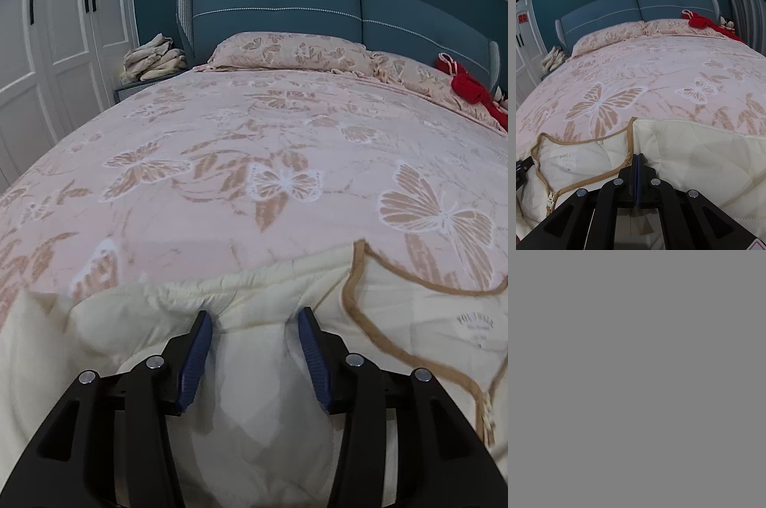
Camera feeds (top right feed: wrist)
Operator: Point (x=685, y=69) to the quilted panel near (x=707, y=157), how far?
(A) 20 cm
(B) 32 cm
Robot: (A) 20 cm
Operator: From where the camera sits, does the quilted panel near (x=707, y=157) lie nearer than point (x=660, y=119)?
(A) No
(B) Yes
Robot: (B) Yes
Operator: The label near (x=573, y=159) vs point (x=616, y=96), which is nearer the lens?
(A) point (x=616, y=96)
(B) the label near (x=573, y=159)
Robot: (B) the label near (x=573, y=159)
Operator: what depth is point (x=685, y=69) at
(A) 51 cm
(B) 34 cm
(C) 22 cm
Robot: (C) 22 cm
Operator: How far is point (x=732, y=141) from where the picture was taken?
(A) 7 cm
(B) 9 cm
(C) 14 cm
(D) 4 cm
Robot: (B) 9 cm
